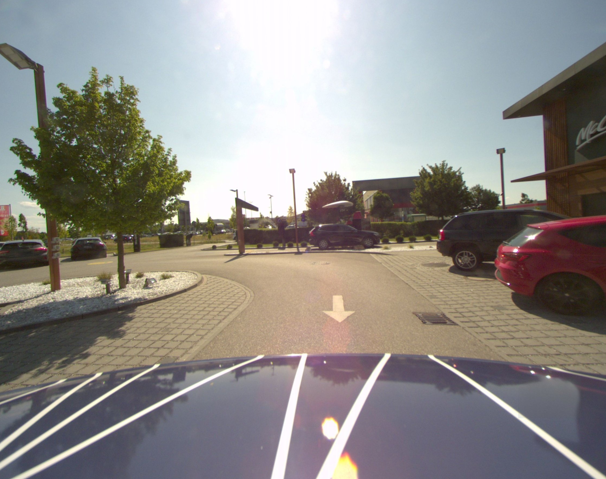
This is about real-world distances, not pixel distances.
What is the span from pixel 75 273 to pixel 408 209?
65.3m

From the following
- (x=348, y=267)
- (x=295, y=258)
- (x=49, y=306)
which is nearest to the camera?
(x=49, y=306)

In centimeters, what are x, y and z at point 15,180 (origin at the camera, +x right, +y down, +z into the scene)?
(-543, -112, 466)

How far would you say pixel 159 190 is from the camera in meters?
5.97

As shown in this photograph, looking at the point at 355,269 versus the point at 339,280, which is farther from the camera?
the point at 355,269

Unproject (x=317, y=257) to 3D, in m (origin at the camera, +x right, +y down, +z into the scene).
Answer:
(0.76, 0.89, 12.67)

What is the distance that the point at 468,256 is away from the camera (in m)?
6.78

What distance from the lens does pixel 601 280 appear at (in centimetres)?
339

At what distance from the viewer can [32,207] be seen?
5147mm

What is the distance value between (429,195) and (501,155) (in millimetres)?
5968

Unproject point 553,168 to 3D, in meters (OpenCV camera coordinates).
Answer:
(16.85, -4.74, 16.22)

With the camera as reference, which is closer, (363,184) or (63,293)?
(63,293)

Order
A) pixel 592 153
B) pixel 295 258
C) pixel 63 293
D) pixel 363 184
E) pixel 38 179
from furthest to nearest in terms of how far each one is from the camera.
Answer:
pixel 363 184 → pixel 592 153 → pixel 295 258 → pixel 63 293 → pixel 38 179

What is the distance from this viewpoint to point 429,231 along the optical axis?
22.4 metres

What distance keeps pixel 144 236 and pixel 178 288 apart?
5.27 ft

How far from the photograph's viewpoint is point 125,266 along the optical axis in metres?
12.5

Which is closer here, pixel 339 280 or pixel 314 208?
pixel 339 280

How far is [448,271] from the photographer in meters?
7.74

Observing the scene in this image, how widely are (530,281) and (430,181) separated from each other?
64.0 feet

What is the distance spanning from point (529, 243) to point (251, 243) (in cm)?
2214

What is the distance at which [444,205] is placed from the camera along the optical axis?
20996 mm

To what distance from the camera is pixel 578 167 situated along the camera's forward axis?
43.1 ft

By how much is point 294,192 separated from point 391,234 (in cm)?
1022
